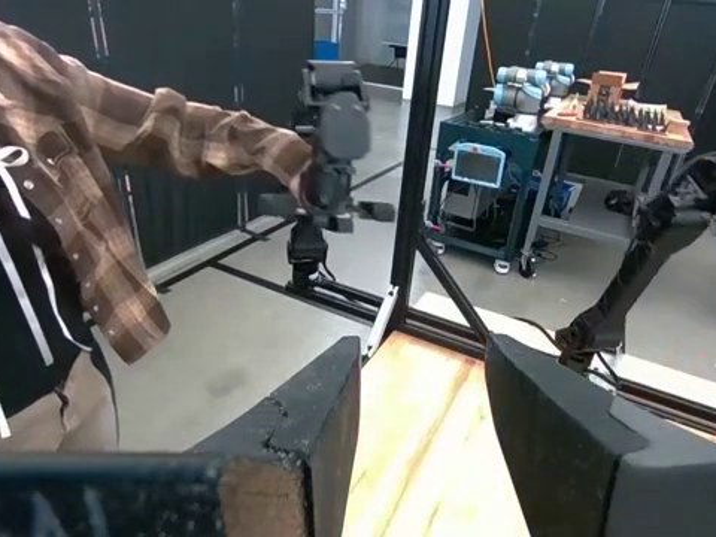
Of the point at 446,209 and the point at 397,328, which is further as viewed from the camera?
the point at 446,209

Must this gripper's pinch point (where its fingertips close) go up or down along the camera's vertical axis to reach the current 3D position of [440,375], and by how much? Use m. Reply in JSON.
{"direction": "down", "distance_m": 0.178}

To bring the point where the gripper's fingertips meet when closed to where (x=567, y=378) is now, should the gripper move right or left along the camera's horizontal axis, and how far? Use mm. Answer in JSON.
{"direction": "right", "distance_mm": 21}

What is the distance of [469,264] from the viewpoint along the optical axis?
299.9 cm

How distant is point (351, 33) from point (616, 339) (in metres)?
4.979

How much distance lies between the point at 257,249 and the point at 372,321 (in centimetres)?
207.4

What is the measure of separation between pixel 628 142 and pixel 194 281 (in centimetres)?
237.4

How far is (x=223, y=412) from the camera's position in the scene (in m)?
1.838

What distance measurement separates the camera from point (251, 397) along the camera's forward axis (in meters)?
1.915

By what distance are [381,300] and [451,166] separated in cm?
192.9

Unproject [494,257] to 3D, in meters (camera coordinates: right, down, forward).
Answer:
(0.883, -0.072, 3.077)

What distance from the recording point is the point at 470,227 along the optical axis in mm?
3066

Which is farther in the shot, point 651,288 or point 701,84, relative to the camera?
point 701,84

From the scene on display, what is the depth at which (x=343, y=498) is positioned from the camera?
0.084 m

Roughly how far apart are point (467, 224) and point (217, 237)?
160.0 cm

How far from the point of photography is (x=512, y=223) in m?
2.894

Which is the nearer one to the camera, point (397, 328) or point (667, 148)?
point (397, 328)

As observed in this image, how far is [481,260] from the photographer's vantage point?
3048mm

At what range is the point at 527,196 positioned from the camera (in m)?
2.877

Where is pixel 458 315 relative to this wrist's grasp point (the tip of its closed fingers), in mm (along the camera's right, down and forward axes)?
(205, 83, 928)

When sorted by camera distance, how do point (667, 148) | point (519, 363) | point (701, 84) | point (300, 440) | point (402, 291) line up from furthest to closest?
point (701, 84) → point (667, 148) → point (402, 291) → point (519, 363) → point (300, 440)

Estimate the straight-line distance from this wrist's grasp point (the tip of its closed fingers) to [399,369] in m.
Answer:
0.805

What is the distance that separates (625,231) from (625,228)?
0.053m

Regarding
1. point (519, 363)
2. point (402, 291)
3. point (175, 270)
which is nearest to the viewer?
point (519, 363)

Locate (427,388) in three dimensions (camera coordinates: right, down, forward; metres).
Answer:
(0.124, 0.214, 0.851)

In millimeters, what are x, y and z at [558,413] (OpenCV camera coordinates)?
(30, 22, 70)

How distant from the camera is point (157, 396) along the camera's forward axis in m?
1.896
